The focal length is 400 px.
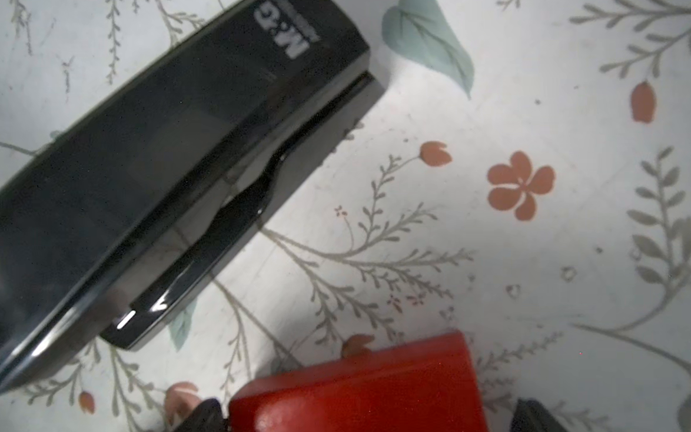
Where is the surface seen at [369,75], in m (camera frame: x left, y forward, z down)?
(-0.006, 0.100, -0.034)

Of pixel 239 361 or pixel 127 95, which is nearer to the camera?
pixel 127 95

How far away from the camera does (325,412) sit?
9.5cm

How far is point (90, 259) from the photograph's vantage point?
0.075m

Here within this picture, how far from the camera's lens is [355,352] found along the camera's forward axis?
10.9cm

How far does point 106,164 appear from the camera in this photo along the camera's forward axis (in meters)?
0.076

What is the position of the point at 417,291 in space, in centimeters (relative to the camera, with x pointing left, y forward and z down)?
(-2.0, 10.7, 1.9)

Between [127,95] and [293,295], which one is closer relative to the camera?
[127,95]

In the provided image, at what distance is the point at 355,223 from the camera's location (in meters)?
0.110

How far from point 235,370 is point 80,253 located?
0.056m

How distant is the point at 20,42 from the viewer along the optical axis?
13.4 cm

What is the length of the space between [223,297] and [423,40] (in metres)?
0.088

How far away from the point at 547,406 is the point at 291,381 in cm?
6.5

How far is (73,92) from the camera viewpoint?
5.11 inches

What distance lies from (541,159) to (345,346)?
70 millimetres

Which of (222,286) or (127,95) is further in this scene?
(222,286)

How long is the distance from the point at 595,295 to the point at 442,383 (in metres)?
0.045

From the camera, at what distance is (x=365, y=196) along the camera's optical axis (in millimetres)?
110

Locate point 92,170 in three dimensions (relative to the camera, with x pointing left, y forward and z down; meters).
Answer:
(0.046, 0.076, -0.008)

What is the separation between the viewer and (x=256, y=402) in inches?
3.85

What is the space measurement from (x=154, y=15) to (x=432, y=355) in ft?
0.403
